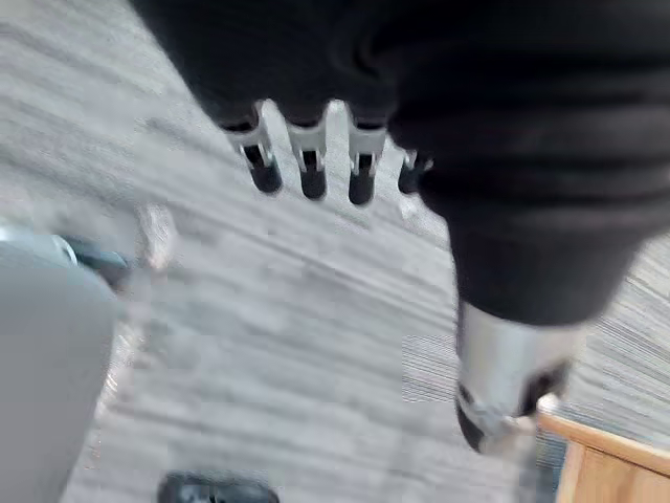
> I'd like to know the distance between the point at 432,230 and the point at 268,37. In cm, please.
About 67.8 centimeters apart.
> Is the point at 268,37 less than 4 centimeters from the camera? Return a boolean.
false
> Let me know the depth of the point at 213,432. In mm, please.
Close to 506 millimeters.
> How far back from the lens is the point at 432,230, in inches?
It's roughly 27.7 inches from the lens.
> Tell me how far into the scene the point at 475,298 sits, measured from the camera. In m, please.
Roughly 0.079 meters.
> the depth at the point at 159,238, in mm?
That's 511 millimeters.
